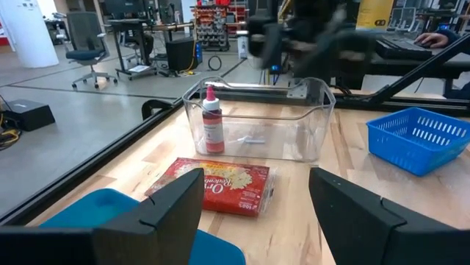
Prompt: remaining end effector advance to the red food packet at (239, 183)? (in metres)
Response: 0.191m

Prompt: By how much should the gripper move forward to bring its tips level with the small bottle? (in metres)
Response: 0.285m

Prompt: Side of the small bottle with respect to the end effector: left or right?
Response: Left

Prompt: I need to line up with the red food packet. How far sideways? (in metres)
Response: Left: 0.008m

